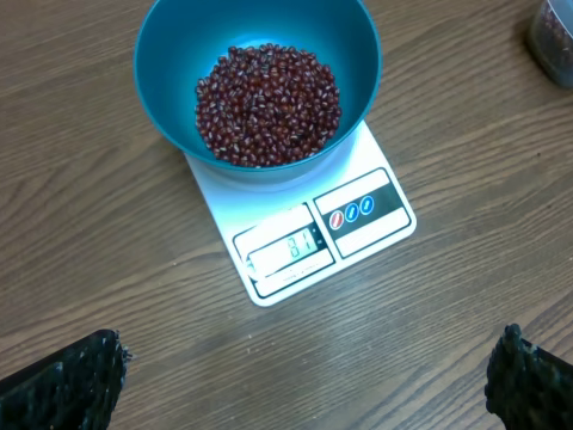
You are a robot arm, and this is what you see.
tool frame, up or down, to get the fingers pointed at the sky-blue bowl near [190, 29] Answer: up
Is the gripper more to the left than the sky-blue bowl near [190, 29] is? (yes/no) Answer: no
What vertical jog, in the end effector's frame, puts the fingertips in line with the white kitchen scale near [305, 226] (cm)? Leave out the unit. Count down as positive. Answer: 7.6
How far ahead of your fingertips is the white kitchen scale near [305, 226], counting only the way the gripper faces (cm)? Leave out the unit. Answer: 21.2
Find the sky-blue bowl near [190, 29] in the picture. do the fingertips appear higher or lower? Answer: lower
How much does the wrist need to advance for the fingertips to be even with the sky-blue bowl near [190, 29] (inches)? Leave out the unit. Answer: 10.3
